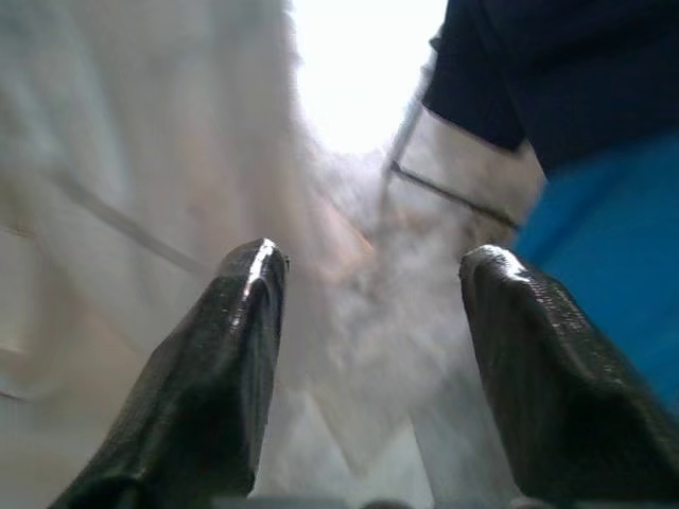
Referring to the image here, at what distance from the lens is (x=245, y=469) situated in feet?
0.225

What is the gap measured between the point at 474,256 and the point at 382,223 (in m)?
1.005

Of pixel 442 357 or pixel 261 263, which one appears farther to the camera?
pixel 442 357

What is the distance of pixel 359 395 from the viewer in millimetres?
832

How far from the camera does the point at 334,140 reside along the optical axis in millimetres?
1246

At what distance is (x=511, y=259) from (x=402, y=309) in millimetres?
888

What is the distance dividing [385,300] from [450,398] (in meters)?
0.242

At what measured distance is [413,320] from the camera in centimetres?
94.7

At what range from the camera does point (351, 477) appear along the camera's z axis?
2.443 feet

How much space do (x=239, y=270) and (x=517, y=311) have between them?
0.050 metres

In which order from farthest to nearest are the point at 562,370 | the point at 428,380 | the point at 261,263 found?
the point at 428,380, the point at 261,263, the point at 562,370

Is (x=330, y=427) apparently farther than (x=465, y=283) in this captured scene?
Yes

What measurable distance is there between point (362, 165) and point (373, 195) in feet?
0.374

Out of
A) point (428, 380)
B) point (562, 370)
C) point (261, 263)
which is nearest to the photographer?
point (562, 370)

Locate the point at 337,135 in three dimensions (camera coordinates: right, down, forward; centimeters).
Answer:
(-0.8, -34.4, 126.5)

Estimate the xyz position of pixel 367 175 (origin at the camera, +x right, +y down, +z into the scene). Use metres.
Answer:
(0.075, -0.211, 1.191)

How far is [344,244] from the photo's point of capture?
1.021 metres

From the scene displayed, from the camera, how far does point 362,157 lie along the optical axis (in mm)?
1230

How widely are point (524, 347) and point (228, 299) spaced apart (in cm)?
4.9

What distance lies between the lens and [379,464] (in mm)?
769

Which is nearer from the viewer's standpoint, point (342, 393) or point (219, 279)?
point (219, 279)

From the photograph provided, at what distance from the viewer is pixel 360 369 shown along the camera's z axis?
85.9 centimetres

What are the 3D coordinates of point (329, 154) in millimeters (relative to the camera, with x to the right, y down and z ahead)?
(-32, -273, 1204)
